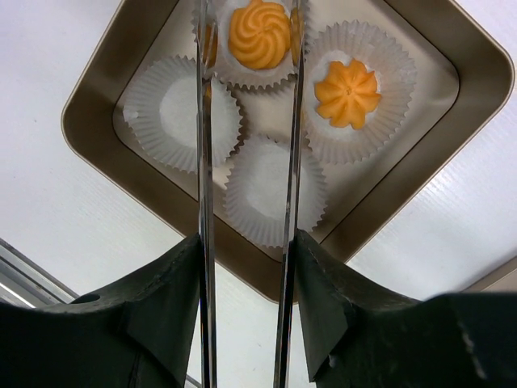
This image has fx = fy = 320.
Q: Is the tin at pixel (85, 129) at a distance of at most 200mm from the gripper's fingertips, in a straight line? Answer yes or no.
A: Yes
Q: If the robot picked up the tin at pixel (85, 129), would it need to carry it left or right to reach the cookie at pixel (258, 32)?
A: right
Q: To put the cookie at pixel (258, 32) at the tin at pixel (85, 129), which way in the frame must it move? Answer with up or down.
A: down
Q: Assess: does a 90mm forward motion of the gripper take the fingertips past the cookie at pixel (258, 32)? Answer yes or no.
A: No
